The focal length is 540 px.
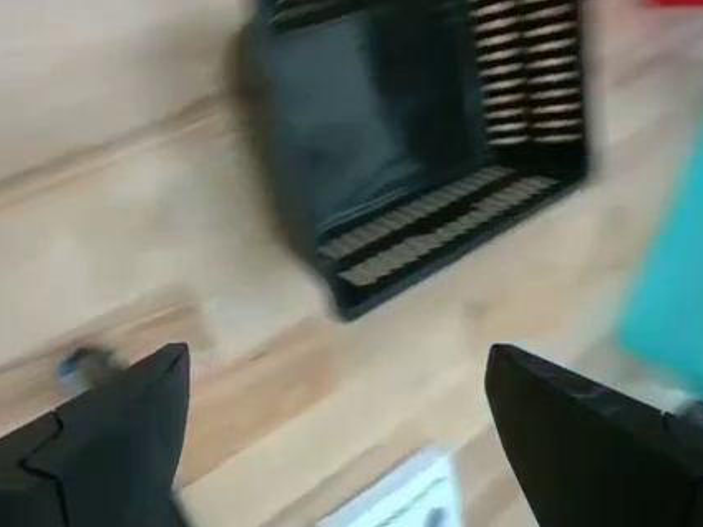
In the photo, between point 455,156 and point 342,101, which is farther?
point 455,156

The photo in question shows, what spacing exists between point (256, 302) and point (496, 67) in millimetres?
158

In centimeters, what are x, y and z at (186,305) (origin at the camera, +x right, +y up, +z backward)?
(-6.4, -1.6, -20.3)

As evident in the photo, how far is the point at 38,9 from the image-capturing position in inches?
6.08

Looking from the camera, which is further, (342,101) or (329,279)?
(342,101)

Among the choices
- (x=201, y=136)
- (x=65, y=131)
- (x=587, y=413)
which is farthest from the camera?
(x=201, y=136)

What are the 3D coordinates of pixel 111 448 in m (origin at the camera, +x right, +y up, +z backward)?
(-0.031, -0.024, -0.066)

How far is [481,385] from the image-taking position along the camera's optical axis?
327mm

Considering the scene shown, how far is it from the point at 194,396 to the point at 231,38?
0.139 meters

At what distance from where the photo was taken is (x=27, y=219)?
0.536 feet

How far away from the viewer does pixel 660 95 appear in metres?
0.379

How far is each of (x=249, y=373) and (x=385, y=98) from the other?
133mm

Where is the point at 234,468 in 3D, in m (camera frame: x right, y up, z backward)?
(-0.052, -0.091, -0.231)

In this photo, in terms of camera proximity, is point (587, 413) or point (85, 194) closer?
point (587, 413)

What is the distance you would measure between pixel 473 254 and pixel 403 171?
71 millimetres

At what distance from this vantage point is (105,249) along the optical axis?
7.10 inches

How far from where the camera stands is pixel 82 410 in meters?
0.070

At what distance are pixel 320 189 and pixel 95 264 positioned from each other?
0.095 m

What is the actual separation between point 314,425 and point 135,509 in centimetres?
18.5

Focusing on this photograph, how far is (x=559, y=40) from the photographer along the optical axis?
239mm

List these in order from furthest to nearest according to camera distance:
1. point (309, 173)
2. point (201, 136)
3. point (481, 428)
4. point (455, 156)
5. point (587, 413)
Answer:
point (481, 428) > point (455, 156) > point (309, 173) > point (201, 136) > point (587, 413)

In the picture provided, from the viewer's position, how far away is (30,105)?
0.518 feet

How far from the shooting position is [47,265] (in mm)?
169
